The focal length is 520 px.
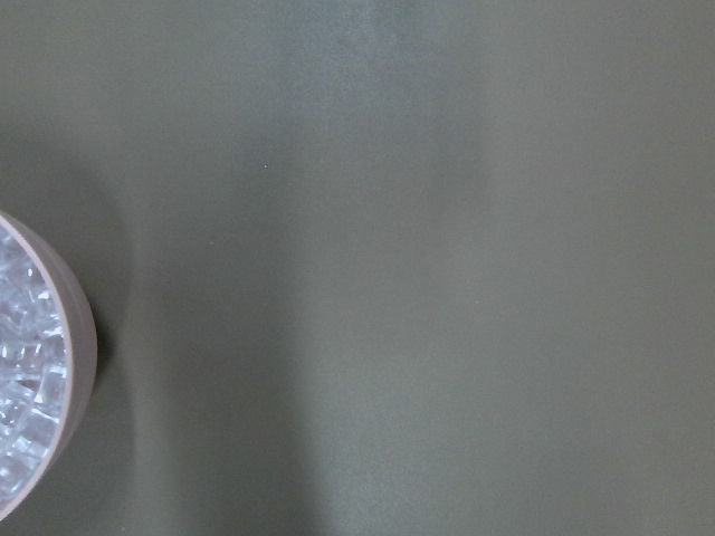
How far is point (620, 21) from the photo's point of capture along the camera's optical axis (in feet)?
1.161

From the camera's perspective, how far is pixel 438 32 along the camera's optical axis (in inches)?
13.90

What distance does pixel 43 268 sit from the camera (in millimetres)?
256

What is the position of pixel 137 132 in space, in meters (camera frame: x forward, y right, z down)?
(0.351, -0.150, -0.091)

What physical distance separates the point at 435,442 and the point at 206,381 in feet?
0.527

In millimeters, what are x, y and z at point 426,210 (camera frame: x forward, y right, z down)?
(352, 46, -38)

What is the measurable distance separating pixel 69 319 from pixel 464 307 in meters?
0.236

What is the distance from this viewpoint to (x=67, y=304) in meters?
0.267

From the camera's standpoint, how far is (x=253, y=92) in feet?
1.154

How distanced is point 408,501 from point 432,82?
286mm

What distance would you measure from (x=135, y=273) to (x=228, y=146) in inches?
4.19

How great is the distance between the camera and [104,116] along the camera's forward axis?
1.153 feet

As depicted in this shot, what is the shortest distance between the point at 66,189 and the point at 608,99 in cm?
37.5

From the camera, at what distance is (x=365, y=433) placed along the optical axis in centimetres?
35.0

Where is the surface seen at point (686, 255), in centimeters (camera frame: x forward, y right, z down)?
(35.2, 22.4, -0.8)

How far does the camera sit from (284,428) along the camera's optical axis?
1.148 ft

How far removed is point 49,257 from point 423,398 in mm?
241

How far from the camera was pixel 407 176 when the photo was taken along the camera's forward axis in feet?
1.154
